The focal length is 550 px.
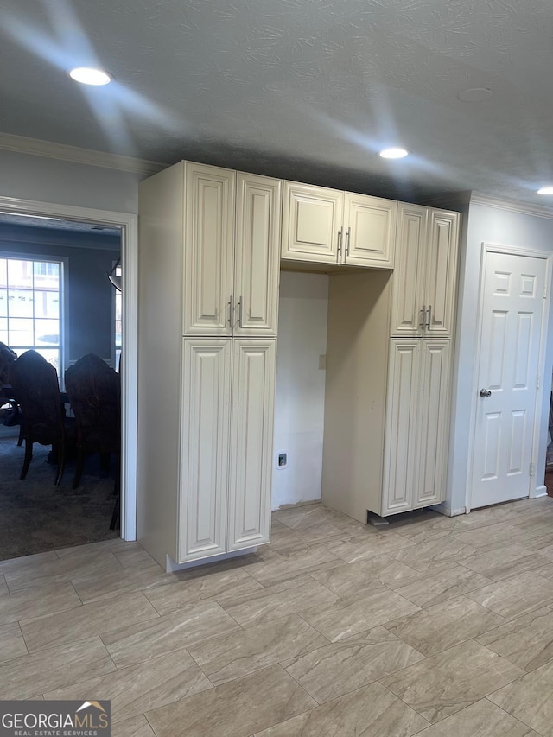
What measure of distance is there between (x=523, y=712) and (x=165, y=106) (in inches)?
112

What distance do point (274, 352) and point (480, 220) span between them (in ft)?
6.36

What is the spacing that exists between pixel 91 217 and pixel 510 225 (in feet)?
9.81

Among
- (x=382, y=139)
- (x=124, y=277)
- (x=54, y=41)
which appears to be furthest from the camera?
(x=124, y=277)

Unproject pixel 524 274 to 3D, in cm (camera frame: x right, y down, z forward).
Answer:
(191, -73, 425)

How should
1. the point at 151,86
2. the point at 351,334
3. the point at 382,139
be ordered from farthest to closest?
the point at 351,334 > the point at 382,139 > the point at 151,86

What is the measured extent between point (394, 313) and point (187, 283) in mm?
1492

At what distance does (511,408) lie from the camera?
4.36m

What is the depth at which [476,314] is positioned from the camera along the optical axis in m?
4.04

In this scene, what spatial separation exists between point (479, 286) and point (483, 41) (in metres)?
2.43

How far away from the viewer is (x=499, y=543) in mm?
3684

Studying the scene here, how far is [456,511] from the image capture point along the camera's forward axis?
414 cm

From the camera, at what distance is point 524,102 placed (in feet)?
7.41

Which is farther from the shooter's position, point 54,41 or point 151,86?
point 151,86

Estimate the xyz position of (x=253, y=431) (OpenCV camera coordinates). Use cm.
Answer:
(-13, 36, 316)

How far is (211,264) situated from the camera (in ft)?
9.54

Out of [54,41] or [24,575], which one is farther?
[24,575]

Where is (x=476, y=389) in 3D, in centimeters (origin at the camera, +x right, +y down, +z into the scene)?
(150, 16, 413)

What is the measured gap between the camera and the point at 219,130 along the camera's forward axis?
2.74m

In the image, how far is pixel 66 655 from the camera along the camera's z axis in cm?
235

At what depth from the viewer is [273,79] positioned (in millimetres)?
2113

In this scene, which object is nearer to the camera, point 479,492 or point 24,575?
point 24,575

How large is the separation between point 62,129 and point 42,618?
7.80ft
